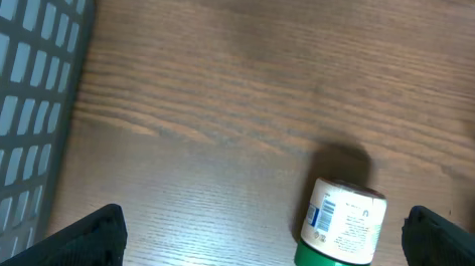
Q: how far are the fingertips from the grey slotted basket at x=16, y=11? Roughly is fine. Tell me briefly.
0.21 m in a straight line.
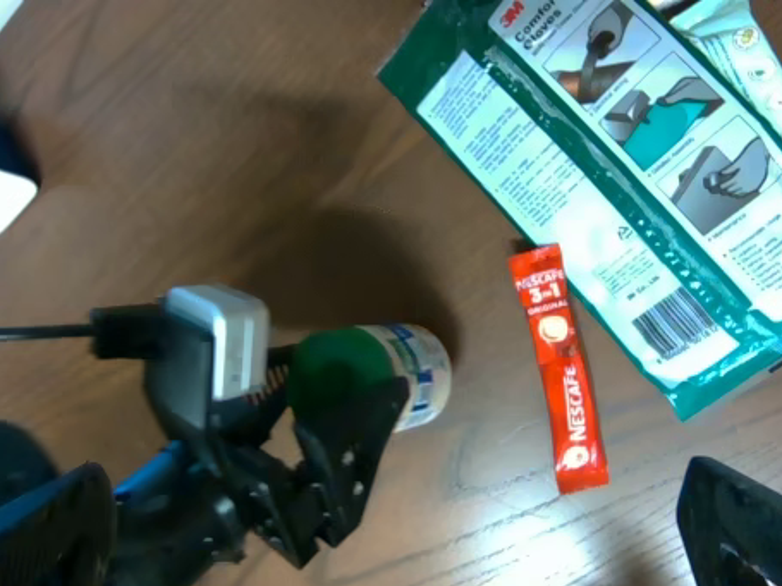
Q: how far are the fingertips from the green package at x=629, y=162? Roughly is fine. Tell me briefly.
0.28 m in a straight line.
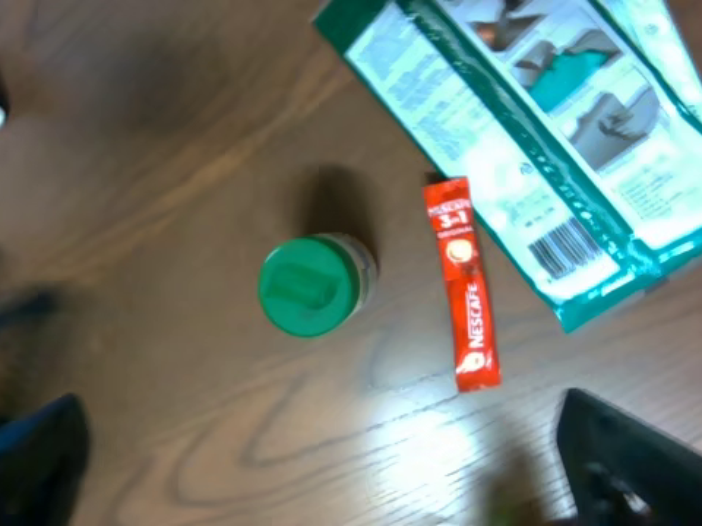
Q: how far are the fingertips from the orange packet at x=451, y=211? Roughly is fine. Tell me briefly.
0.27 m in a straight line.
